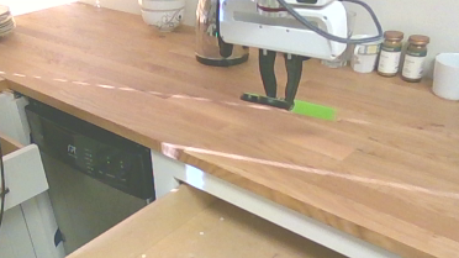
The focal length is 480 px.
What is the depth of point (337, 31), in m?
0.647
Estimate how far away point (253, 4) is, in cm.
69.8
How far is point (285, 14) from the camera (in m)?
0.681
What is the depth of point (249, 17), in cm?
71.8
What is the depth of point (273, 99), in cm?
78.3
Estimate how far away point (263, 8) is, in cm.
67.9
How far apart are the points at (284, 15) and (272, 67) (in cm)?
8.9
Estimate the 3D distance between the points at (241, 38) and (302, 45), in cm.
10.5
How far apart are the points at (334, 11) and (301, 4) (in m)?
0.046
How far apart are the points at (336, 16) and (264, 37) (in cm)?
11.9
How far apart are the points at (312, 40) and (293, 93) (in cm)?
10.5
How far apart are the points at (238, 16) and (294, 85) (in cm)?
13.5
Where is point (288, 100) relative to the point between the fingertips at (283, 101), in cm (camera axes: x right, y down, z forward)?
0.5, 0.1, -2.0
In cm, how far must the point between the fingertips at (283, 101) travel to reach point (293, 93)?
3.1
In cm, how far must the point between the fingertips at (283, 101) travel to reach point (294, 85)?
4.3
